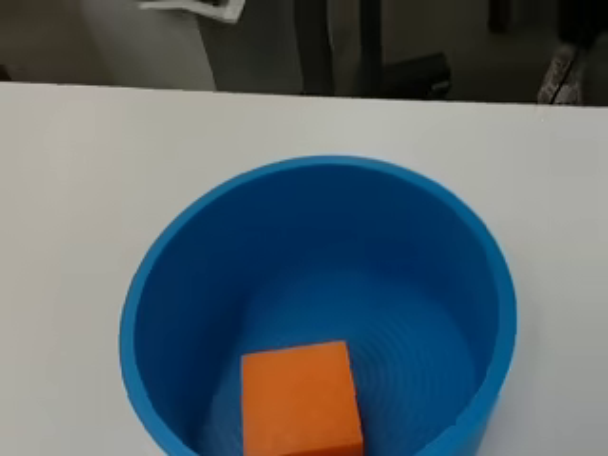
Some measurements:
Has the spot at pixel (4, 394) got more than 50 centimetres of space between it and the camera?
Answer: No.
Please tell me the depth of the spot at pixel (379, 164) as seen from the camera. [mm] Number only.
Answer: 285
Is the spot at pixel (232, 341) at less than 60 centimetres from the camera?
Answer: Yes.
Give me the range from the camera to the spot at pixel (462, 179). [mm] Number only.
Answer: 402
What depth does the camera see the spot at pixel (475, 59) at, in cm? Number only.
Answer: 186
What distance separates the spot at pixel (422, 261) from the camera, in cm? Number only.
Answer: 31
